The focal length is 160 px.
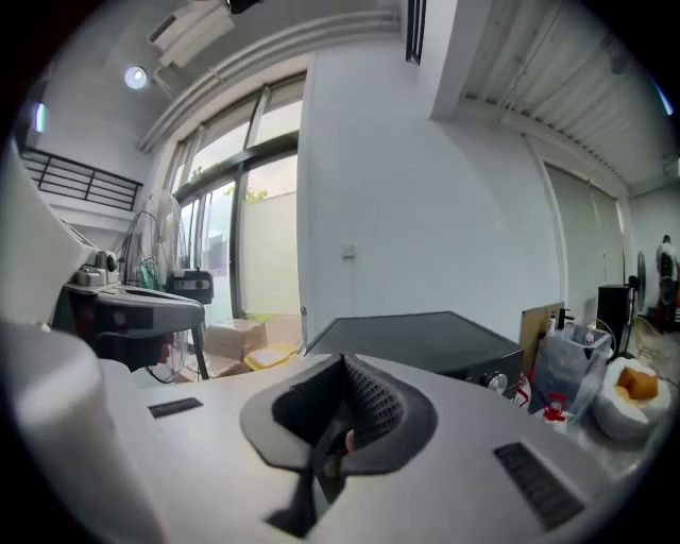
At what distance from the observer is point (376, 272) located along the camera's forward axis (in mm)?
1113

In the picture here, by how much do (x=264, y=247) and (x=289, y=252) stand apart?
354mm

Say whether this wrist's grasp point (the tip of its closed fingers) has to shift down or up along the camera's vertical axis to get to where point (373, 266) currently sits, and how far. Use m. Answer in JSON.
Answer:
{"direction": "up", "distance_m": 0.098}

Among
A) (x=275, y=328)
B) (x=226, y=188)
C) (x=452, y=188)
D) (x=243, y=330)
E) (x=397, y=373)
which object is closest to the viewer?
(x=397, y=373)

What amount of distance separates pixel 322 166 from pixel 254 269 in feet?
4.330

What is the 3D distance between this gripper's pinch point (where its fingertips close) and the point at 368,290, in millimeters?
1037

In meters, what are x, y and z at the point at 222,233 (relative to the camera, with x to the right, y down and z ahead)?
(-1.643, -0.542, 1.895)

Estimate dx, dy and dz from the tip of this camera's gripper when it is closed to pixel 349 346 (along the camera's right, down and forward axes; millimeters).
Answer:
(30, 186, 382)

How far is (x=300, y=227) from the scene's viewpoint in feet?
4.031

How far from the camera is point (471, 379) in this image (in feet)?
0.908

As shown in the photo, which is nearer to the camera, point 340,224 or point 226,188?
point 340,224

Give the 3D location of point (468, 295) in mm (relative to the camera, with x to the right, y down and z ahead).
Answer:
(905, 168, 979)

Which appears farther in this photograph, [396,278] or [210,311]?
[210,311]

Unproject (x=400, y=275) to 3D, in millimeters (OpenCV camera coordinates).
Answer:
(404, 22, 1081)

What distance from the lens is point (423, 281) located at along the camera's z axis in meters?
1.049

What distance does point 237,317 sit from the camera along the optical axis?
1756 mm

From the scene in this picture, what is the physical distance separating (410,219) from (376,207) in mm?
260

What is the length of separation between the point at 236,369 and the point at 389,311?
1231mm

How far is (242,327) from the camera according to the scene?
124.5 centimetres

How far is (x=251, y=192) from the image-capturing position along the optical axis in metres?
1.783

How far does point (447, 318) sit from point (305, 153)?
164.0 centimetres

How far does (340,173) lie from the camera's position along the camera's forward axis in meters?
1.180

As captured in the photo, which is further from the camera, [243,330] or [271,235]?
[271,235]

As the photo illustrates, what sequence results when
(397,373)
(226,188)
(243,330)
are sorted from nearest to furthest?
(397,373), (243,330), (226,188)

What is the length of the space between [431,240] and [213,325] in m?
1.986

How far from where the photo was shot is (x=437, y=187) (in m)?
1.033

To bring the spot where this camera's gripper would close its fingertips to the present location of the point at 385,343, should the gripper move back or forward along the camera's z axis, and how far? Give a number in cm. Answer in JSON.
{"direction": "forward", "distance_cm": 38.0}
